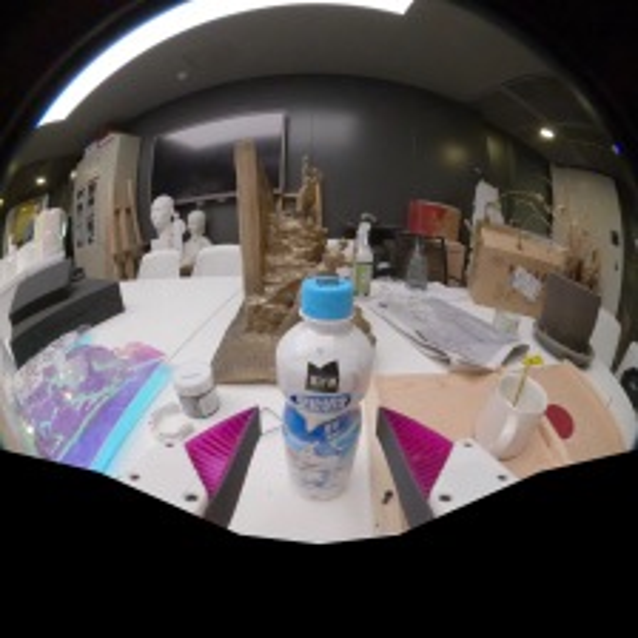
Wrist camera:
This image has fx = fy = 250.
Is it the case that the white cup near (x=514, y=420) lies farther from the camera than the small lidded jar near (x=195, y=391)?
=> No.
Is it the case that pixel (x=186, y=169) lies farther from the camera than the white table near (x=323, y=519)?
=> Yes.
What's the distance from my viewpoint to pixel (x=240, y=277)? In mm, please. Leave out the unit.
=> 976
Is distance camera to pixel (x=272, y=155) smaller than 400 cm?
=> Yes.
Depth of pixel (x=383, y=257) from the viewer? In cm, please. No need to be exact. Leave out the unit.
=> 205
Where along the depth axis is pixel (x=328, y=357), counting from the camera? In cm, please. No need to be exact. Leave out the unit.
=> 13
